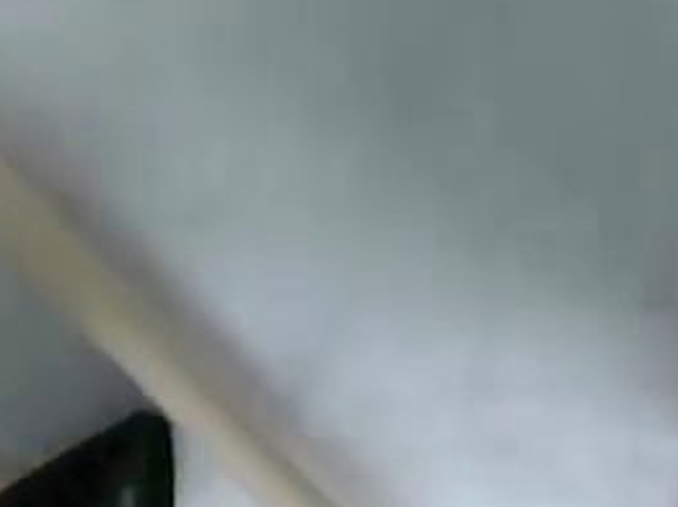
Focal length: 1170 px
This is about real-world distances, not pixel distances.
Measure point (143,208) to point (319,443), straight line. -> 1.4in.
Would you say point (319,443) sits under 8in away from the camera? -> Yep.
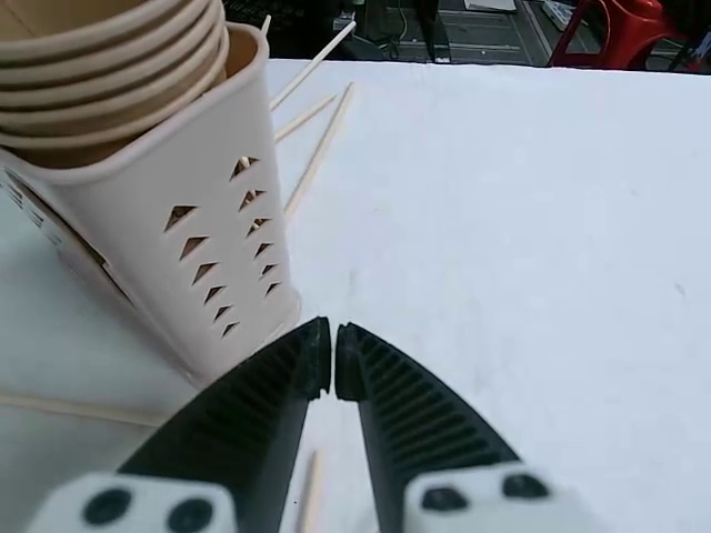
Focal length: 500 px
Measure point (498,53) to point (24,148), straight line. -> 68.3in.
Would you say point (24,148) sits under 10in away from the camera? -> Yep.
